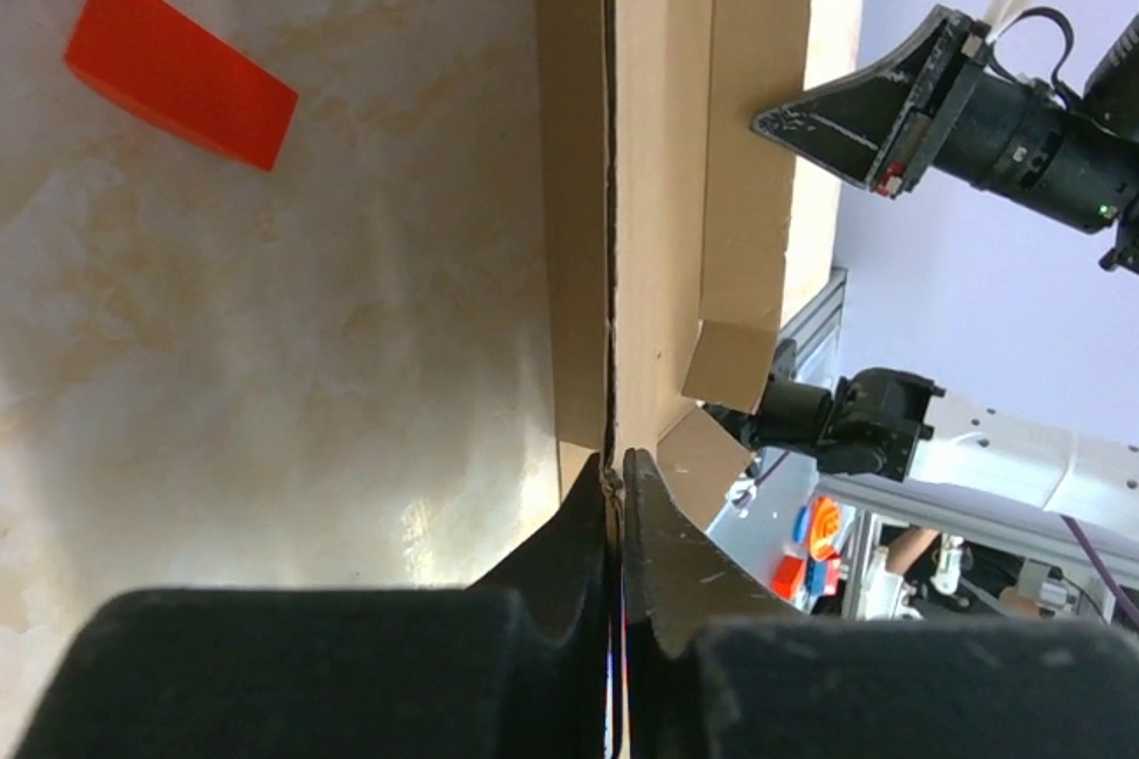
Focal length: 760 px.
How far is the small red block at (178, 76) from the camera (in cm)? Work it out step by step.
Real size ~ 2.6 cm
Opposite edges: (148, 122), (209, 32)
Size in the image = sqrt((209 - 148)**2 + (122 - 32)**2) = 109 px
Distance = focal length * real size / size in the image = 760 * 2.6 / 109 = 18.1 cm
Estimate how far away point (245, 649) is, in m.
0.032
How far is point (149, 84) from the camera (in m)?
0.175
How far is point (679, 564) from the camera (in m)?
0.088
